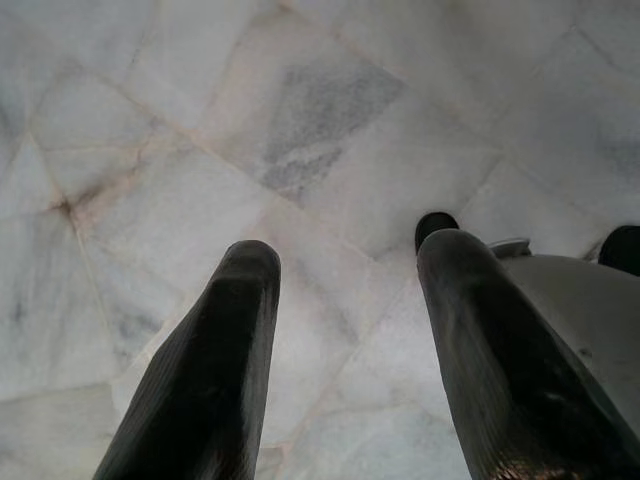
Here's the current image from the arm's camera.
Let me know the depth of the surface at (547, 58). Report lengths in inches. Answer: 23.0 in
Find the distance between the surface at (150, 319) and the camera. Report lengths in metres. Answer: 0.694 m
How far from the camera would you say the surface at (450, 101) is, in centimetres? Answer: 60.2 cm
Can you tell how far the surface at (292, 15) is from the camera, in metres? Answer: 0.618 m
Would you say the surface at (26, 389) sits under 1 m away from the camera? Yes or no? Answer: Yes
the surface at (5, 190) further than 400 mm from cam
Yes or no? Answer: Yes
